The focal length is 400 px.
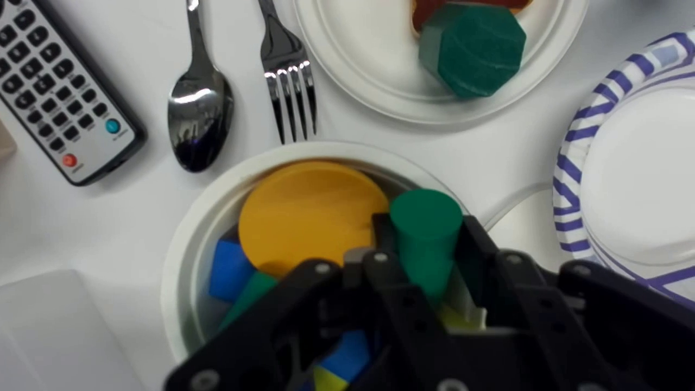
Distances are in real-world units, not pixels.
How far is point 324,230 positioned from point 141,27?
155 mm

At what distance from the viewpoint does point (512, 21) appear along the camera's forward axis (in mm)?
165

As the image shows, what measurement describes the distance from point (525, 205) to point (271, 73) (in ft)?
0.517

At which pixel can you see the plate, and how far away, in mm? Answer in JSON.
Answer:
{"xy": [363, 71], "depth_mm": 211}

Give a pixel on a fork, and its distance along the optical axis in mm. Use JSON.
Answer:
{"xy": [287, 71], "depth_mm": 215}

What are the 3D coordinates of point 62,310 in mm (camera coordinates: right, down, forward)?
(-158, 62, 218)

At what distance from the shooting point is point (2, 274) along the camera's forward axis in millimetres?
245

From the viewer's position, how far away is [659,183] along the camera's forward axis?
22.0cm

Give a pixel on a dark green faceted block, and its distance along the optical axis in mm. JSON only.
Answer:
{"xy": [478, 51], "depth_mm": 168}

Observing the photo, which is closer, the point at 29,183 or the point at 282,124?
the point at 282,124

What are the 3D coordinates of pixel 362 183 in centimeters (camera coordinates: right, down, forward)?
(0.5, -0.6, 17.1)

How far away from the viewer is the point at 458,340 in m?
0.093

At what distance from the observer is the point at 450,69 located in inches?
6.76

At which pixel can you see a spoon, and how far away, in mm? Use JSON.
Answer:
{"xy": [201, 113], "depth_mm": 204}

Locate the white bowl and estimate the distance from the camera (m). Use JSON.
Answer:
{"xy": [176, 287], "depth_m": 0.182}

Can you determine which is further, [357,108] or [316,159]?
[357,108]

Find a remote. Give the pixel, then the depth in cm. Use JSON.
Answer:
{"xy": [64, 92], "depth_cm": 20.4}

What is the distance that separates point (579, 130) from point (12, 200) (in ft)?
1.028

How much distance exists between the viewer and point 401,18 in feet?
0.689

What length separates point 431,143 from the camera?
0.734ft

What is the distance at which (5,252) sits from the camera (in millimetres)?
243

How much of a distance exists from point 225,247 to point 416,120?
11.8 centimetres

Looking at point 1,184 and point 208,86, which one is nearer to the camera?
point 208,86
